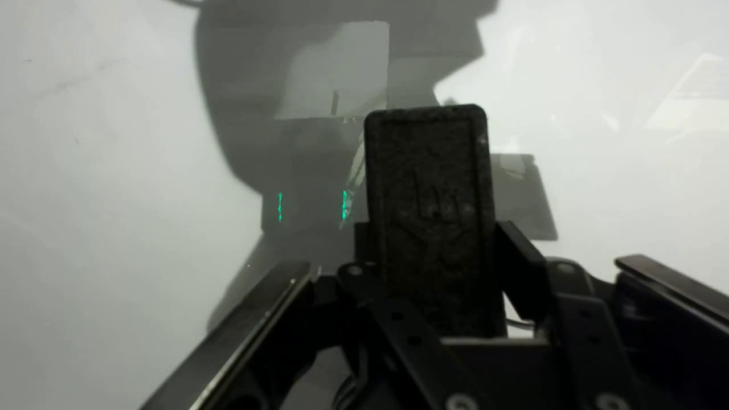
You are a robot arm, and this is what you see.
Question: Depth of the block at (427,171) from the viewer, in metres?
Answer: 0.154 metres or so.

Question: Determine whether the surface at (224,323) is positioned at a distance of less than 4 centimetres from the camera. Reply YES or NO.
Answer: NO

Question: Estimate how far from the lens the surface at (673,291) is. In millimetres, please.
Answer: Depth: 111 millimetres.

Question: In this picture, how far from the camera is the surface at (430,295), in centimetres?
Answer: That's 14.8 centimetres.

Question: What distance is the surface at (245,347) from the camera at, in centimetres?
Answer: Estimated at 9.0 centimetres.

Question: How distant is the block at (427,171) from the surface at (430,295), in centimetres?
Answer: Straight line: 4.5 centimetres.

